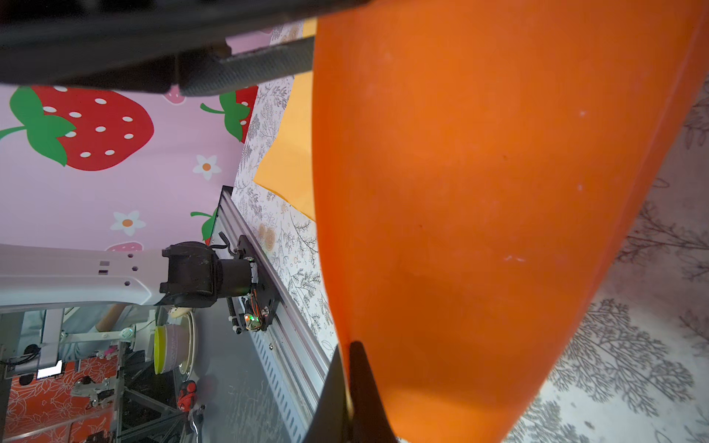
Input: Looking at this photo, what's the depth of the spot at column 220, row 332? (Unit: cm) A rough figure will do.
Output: 57 centimetres from the camera.
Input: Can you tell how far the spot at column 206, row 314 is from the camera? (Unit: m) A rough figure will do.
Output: 0.67 metres or so.
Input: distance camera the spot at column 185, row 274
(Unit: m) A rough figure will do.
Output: Close to 0.37 metres.
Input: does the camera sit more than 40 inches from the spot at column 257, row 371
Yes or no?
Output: no
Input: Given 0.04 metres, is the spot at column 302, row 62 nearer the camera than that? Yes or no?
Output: no
